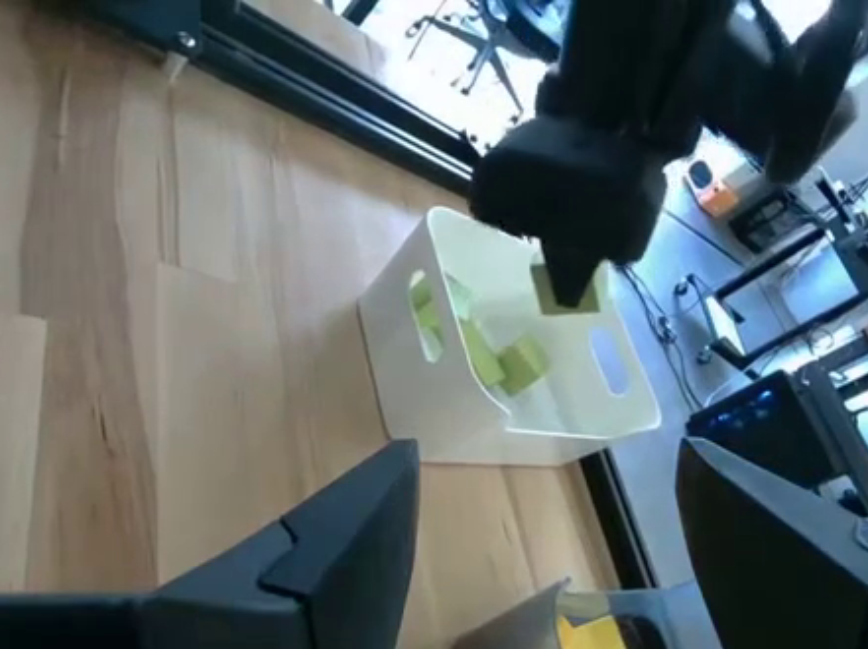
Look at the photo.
Q: What distance lies between the white bin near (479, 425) and the tips of the gripper?
A: 9.6 in
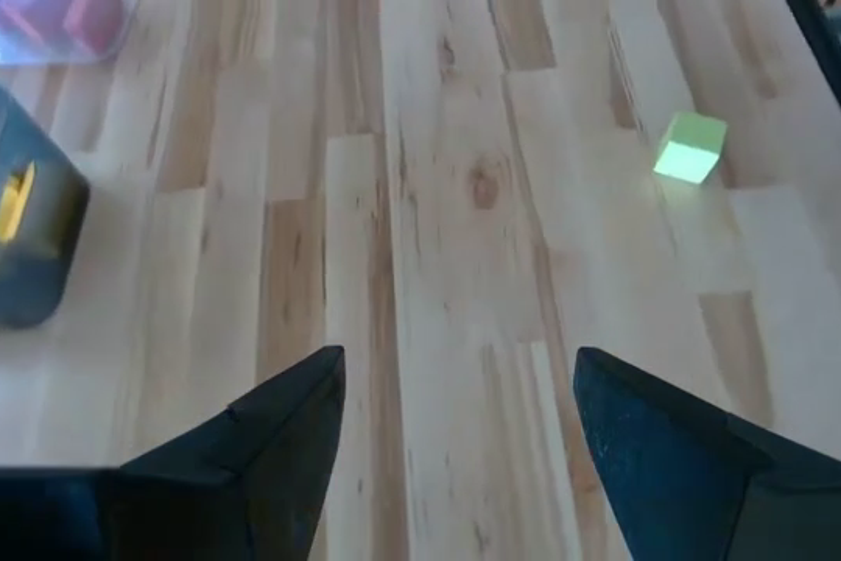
Q: What distance lies between the light green block and the tips of the gripper?
A: 10.6 in
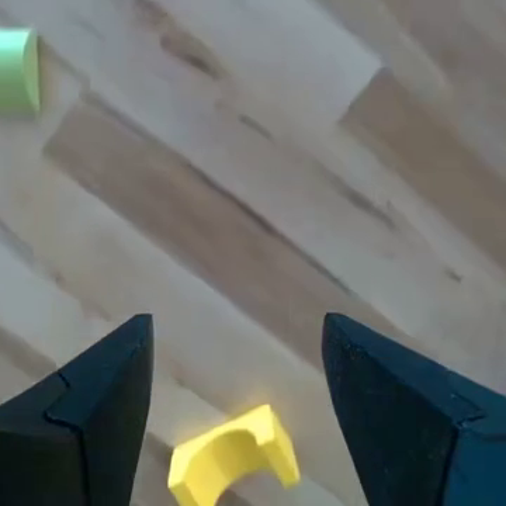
Q: What distance lies between the yellow arch block and the tips of the gripper?
A: 6.3 in
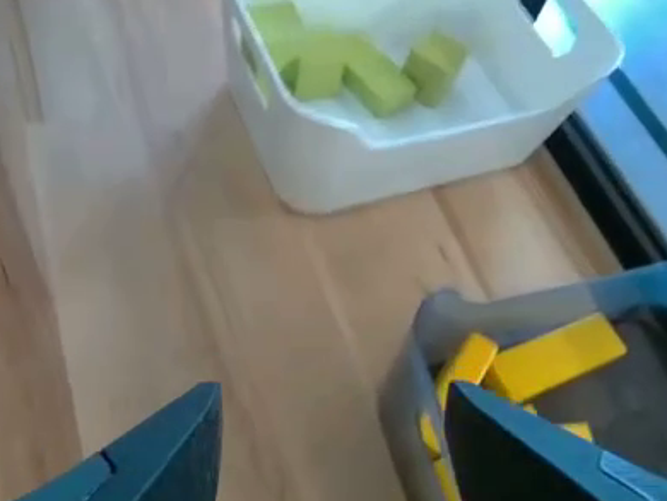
Q: What distance lies between the white bin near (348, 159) and the tips of the gripper?
A: 7.6 in
